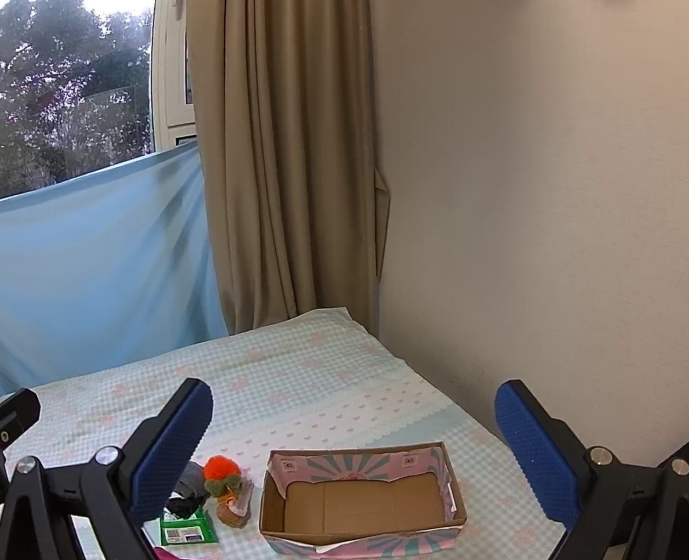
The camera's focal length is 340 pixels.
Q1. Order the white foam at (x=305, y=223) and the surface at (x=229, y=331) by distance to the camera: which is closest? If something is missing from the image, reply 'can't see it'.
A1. can't see it

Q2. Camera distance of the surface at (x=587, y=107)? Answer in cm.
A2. 41.8

